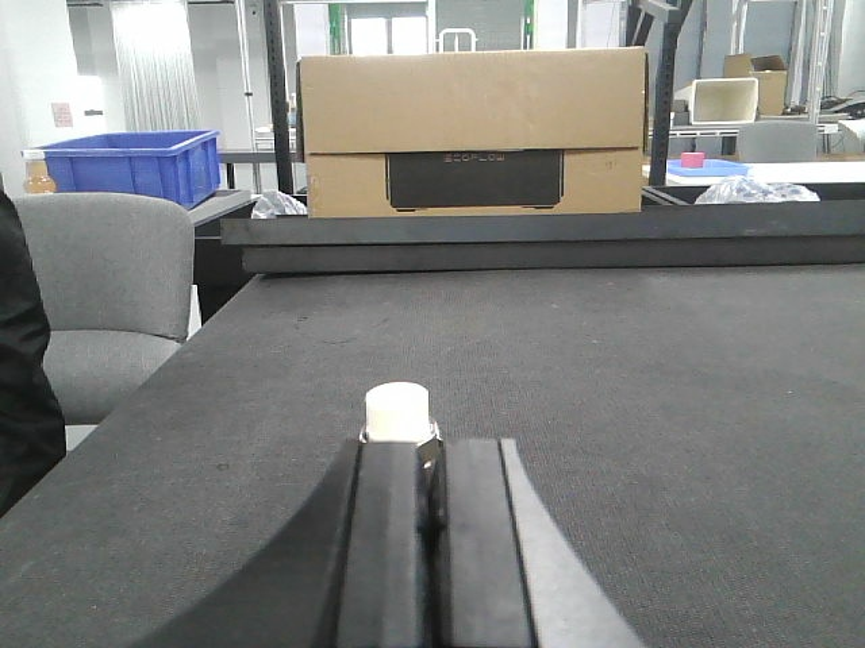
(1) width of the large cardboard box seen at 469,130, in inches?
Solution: 8.3 in
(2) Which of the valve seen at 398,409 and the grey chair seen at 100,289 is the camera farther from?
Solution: the grey chair
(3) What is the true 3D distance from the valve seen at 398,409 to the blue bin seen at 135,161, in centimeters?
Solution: 120.9 cm
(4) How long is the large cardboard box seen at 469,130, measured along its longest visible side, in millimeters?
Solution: 446 mm
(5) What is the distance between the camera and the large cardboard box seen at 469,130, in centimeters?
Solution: 87.2 cm
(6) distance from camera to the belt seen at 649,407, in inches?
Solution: 20.7 in
